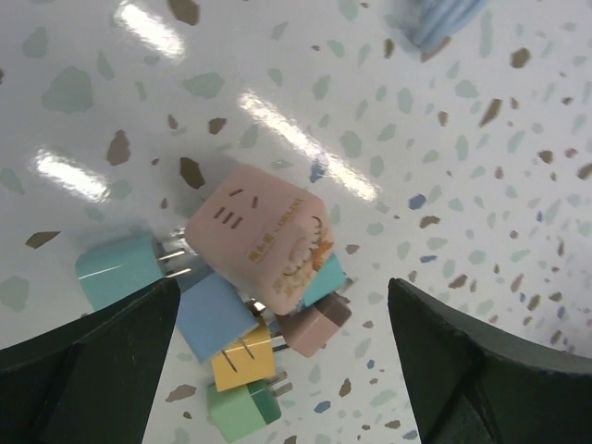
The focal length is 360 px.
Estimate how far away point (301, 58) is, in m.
0.224
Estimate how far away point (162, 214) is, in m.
0.225
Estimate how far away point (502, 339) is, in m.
0.084
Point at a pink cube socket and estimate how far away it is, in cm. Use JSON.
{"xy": [262, 230], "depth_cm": 17.1}
